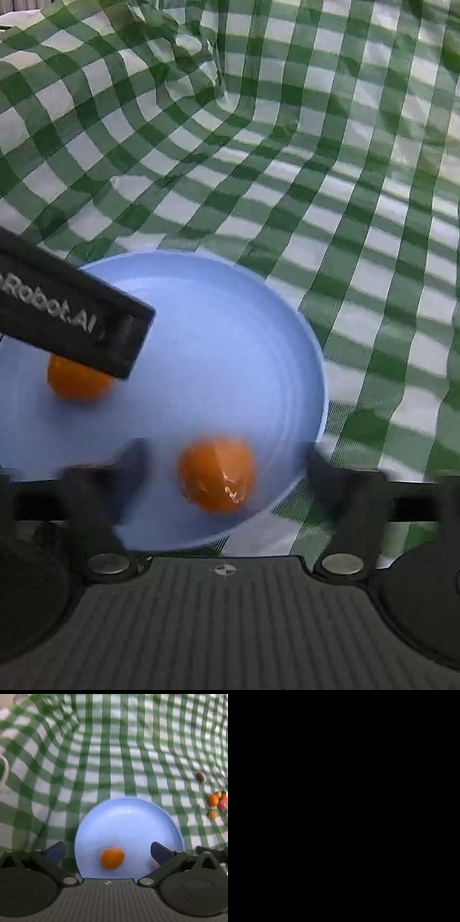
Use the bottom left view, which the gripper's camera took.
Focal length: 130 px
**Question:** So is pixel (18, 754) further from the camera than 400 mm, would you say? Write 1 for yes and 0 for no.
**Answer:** 0

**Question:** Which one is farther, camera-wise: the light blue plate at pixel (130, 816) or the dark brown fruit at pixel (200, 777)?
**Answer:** dark brown fruit

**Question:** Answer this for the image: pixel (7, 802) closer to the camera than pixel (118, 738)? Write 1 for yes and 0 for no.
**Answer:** 1

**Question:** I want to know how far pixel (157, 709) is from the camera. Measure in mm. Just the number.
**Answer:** 366

